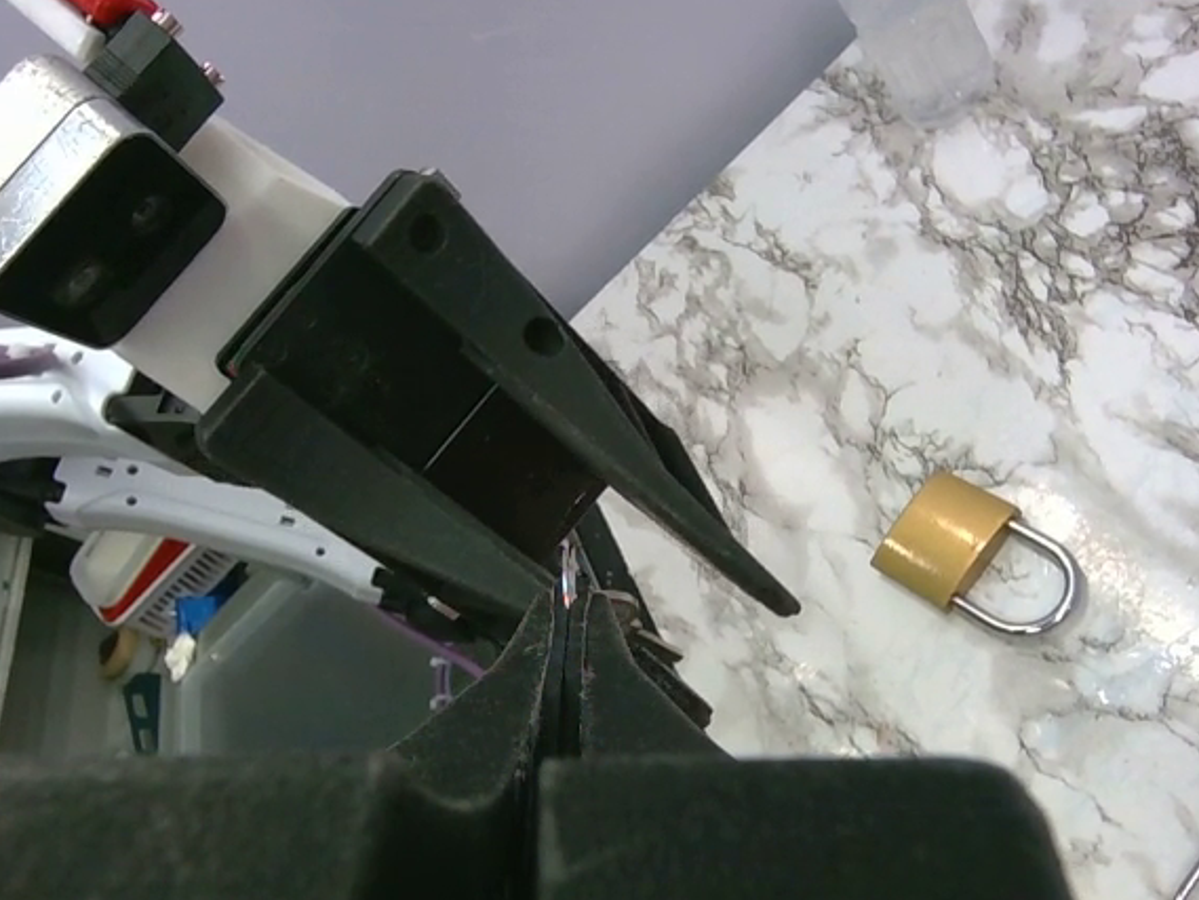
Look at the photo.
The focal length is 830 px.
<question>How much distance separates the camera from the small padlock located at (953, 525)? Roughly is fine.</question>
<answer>I'd estimate 44 cm.</answer>
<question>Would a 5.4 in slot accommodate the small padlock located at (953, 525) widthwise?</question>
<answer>Yes</answer>
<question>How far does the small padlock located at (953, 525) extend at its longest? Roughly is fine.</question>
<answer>Roughly 10 cm.</answer>
